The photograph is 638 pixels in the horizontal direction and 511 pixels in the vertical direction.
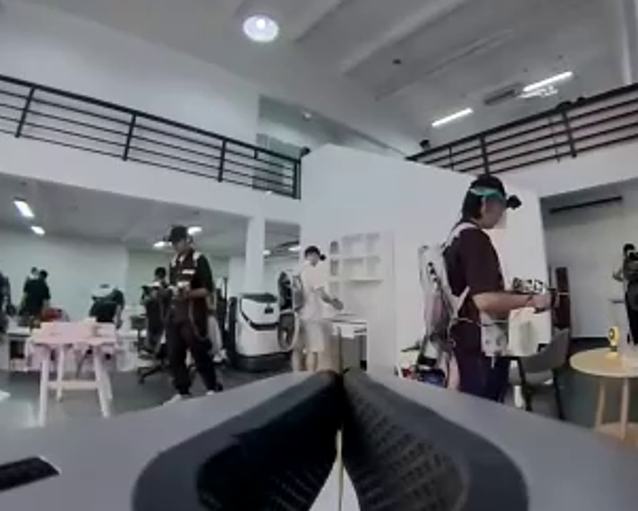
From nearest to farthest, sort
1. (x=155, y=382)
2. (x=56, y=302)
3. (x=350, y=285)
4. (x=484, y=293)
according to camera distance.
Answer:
1. (x=484, y=293)
2. (x=155, y=382)
3. (x=350, y=285)
4. (x=56, y=302)

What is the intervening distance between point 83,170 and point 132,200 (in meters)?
0.936

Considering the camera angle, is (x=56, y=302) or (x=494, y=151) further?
(x=56, y=302)

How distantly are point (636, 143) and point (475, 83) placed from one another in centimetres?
500.3

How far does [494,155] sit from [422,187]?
2.176 m

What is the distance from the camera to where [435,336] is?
5.289 feet

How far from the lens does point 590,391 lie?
2707mm

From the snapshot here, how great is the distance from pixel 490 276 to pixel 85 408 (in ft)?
12.490

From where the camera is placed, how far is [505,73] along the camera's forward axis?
22.021 ft

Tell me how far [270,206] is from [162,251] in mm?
4679

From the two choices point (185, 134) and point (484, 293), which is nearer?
point (484, 293)

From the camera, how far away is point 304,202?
6185 mm

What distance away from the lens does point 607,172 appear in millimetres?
3720

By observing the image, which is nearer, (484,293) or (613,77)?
(484,293)

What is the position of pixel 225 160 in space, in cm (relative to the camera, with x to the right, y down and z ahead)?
(-174.2, -172.8, 563.3)

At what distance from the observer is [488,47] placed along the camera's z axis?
5.972 meters

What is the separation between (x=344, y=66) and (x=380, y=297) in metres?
5.853

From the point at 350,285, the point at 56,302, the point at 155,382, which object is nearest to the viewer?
the point at 155,382

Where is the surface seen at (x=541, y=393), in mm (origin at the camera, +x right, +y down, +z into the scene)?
(2398, 1593, 2985)

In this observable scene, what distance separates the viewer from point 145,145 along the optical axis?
4.732 m

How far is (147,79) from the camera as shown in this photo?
4709 millimetres

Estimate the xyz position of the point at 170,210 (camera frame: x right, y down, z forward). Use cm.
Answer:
(-267.1, -74.9, 546.8)

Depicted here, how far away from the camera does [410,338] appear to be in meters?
4.298
